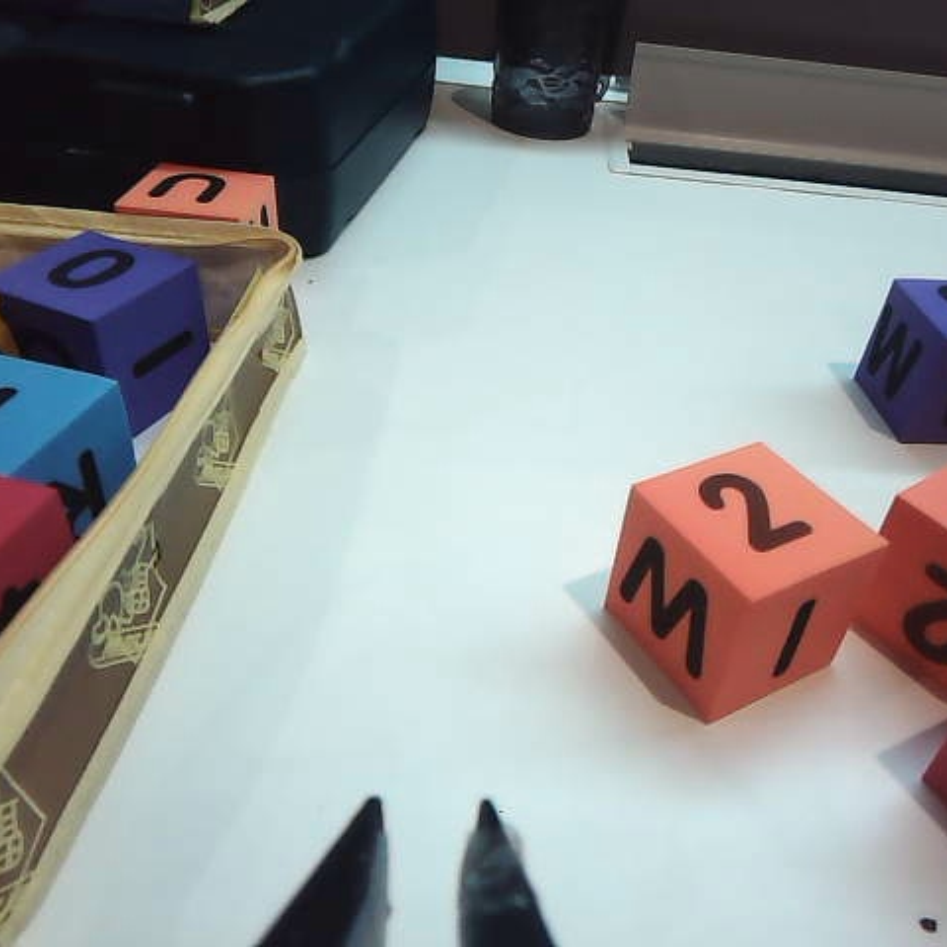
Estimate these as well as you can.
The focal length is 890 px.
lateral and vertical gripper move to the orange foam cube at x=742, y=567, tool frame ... 66 mm to the right / 52 mm down
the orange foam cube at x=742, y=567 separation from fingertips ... 151 mm
